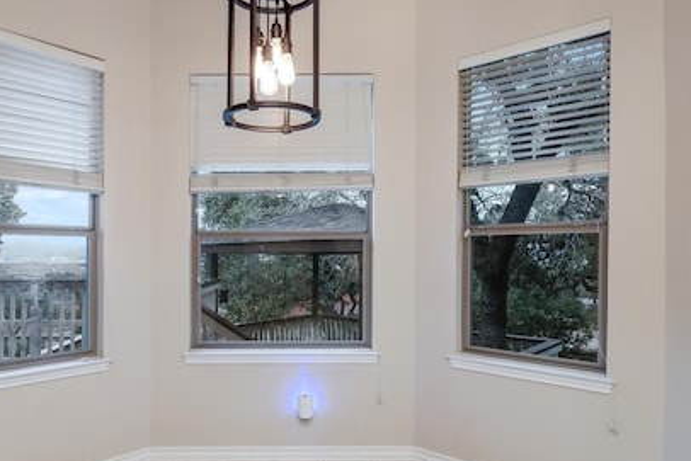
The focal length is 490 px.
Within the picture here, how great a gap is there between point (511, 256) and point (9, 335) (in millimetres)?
2953

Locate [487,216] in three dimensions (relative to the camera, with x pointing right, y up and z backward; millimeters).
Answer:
(848, 77, -3156)

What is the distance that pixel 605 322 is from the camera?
2.76 m

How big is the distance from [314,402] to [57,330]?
5.50 feet

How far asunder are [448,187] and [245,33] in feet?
5.40

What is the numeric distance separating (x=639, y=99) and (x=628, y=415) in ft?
5.17

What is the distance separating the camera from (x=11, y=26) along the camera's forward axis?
2.52m

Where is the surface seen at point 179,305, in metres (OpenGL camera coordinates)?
(-1.11, -0.50, -3.15)

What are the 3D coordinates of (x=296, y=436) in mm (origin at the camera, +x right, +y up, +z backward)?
(-333, -1368, -3200)

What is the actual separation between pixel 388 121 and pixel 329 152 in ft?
1.43

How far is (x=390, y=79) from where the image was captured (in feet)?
11.0

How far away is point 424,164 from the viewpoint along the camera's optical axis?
3.30 metres

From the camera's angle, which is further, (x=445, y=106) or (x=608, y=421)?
(x=445, y=106)

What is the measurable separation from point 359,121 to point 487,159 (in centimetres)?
84

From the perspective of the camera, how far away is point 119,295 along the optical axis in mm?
2964

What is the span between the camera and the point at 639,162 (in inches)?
104

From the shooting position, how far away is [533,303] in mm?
3028

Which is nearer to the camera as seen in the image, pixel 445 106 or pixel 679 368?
pixel 679 368

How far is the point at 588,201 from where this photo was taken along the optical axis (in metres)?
2.85

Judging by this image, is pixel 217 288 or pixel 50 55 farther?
pixel 217 288

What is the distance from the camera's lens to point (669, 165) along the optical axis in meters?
2.57
